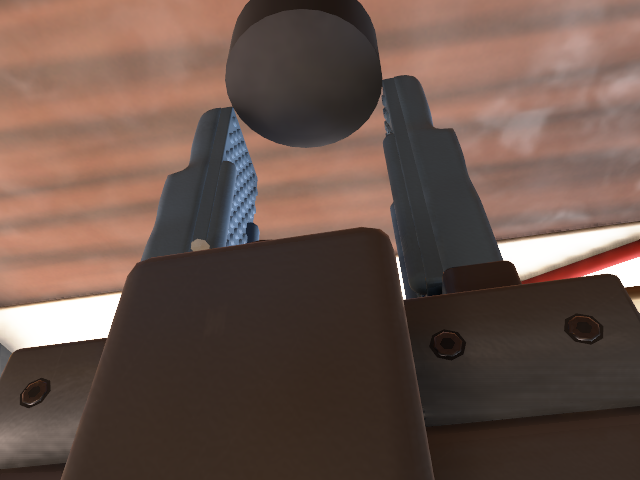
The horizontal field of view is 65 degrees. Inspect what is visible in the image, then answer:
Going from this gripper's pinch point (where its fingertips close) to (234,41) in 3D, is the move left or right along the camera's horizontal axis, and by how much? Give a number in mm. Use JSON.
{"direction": "left", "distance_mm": 21}

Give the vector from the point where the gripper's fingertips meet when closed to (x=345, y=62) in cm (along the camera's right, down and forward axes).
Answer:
(0.8, -1.3, -2.4)

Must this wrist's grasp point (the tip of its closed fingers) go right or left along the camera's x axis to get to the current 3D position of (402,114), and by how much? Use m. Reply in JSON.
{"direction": "right", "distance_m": 0.022}

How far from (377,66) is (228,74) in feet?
0.134

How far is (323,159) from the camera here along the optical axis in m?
0.273

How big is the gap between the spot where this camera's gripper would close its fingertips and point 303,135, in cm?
1.0

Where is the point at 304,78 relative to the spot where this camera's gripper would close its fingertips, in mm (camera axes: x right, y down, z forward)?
(-2, -9, -23)

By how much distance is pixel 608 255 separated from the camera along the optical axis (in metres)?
0.319

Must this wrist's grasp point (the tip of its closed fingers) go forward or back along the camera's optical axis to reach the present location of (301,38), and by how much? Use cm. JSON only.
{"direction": "back", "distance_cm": 2.8}

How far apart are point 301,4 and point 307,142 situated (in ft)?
0.127

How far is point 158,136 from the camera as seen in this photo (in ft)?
0.854

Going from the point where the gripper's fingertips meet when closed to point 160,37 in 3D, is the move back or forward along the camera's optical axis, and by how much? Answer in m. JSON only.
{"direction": "forward", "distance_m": 0.068}

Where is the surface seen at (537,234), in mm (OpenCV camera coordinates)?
(137, -3, 318)

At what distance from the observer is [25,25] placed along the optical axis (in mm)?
218

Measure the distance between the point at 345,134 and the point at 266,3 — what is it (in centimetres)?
4.2

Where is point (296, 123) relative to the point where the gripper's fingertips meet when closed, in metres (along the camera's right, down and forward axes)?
(-0.005, 0.000, -0.013)

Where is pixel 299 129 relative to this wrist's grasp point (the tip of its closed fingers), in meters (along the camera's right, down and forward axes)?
(-0.004, 0.001, -0.011)

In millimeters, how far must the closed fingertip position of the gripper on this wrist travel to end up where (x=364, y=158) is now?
121

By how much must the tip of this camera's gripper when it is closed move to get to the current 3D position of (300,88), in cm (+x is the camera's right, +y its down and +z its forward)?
(-0.4, -0.7, -2.1)

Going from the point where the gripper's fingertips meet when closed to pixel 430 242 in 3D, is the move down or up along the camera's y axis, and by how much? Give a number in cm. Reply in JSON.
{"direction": "down", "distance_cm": 3.3}
